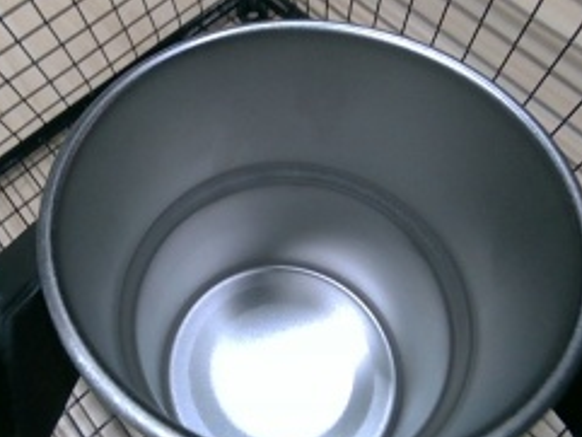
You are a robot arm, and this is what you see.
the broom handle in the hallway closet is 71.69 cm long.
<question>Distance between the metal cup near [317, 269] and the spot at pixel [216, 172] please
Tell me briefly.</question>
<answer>Looks like 1.3 in.</answer>
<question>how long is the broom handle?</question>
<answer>the broom handle is 71.69 cm long.</answer>
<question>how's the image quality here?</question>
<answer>a bit soft and grainy, with a bright glare</answer>
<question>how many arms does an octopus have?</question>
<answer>an octopus has eight arms.</answer>
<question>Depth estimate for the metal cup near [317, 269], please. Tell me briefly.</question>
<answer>It's about 4.7 in away.</answer>
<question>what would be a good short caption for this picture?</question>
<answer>looking down into an empty metal container</answer>
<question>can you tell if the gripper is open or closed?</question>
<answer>it's hard to say, since only dark parts show at the edges and they may not even be the gripper.</answer>
